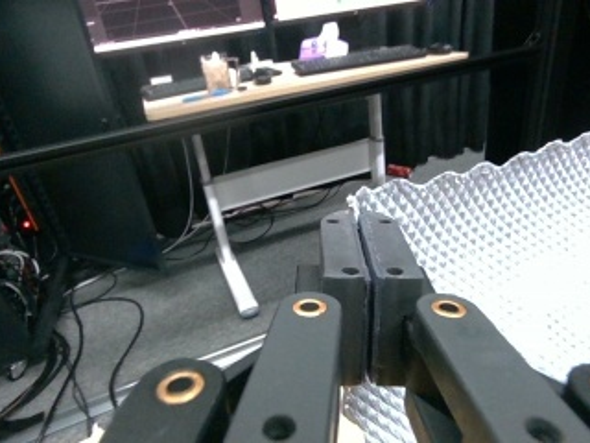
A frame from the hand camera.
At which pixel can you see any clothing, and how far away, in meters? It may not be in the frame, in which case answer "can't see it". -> can't see it
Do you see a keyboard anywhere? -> yes
